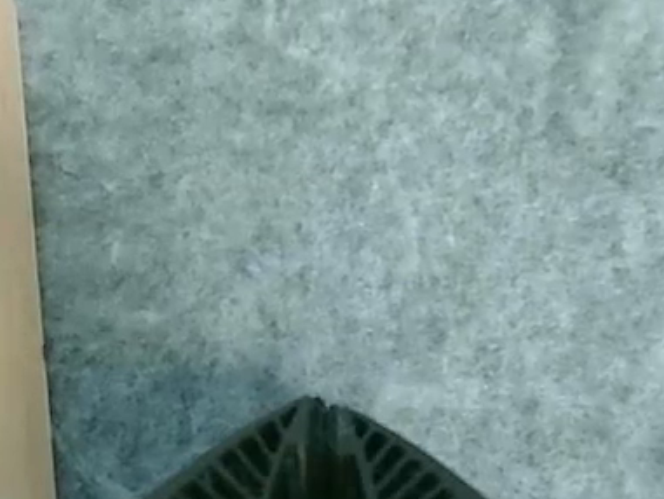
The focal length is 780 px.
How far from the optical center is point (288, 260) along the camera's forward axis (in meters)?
0.157

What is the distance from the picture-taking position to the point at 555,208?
15.2cm

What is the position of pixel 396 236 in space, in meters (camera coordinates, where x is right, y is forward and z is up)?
(0.013, 0.155, 0.003)

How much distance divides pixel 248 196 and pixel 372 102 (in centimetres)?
3.2

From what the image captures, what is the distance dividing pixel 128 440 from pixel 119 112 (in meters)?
0.070

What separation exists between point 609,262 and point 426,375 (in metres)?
0.041

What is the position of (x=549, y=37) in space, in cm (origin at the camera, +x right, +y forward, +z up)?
(4.5, 16.3, 4.4)

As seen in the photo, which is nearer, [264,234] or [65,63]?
[264,234]

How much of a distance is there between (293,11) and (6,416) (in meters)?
0.101

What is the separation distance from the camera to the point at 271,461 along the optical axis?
0.113m

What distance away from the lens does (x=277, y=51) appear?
172 mm

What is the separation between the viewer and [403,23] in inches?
6.67

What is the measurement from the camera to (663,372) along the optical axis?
0.140 m

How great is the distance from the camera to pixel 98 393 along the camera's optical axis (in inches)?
6.13

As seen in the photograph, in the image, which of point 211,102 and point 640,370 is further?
point 211,102

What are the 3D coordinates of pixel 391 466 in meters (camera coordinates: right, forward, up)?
(0.008, 0.111, -0.031)

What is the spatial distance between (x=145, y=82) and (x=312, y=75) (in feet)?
0.121

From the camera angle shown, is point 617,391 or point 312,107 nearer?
point 617,391

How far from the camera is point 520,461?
0.458 ft

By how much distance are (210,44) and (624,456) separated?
0.393ft

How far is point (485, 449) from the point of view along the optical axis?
0.141m
